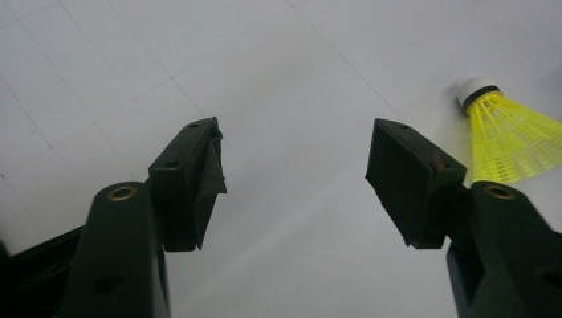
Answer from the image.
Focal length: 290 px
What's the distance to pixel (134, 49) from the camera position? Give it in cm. 21.6 cm.
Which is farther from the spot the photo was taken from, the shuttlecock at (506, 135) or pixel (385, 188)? The shuttlecock at (506, 135).
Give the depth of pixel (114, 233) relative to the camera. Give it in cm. 6.1 cm.
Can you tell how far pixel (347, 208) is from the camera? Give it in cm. 20.0 cm.
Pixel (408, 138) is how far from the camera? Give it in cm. 9.2 cm.
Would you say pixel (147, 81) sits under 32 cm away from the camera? Yes.
